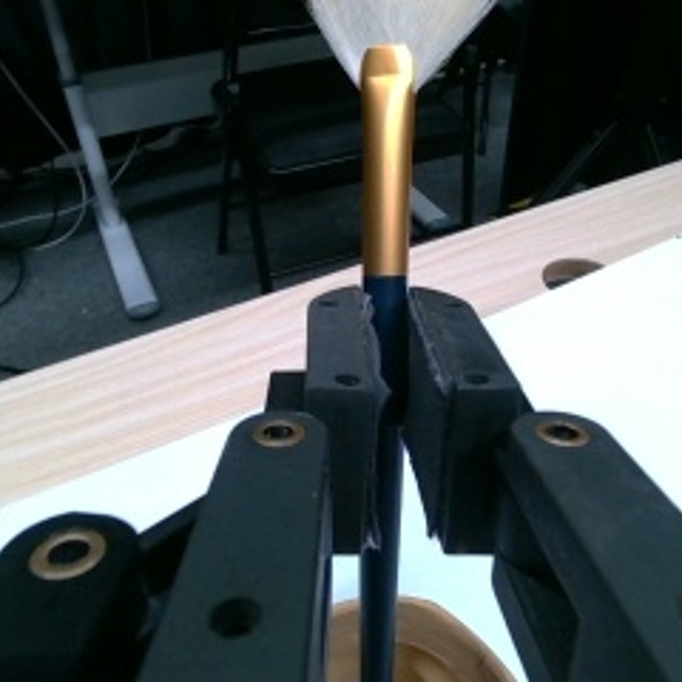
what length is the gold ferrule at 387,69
1.4 inches
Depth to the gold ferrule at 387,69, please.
3.7 inches
